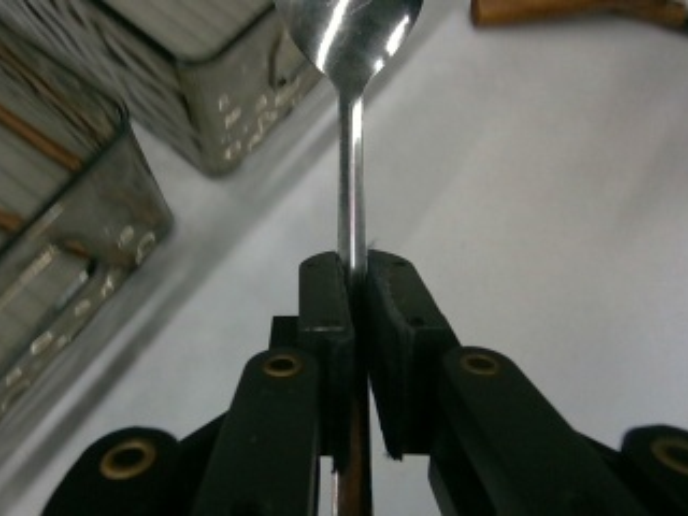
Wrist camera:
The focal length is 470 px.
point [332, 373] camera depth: 7.2 centimetres
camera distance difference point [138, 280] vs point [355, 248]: 9.2 centimetres
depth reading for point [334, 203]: 20.7 centimetres
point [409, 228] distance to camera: 20.8 centimetres
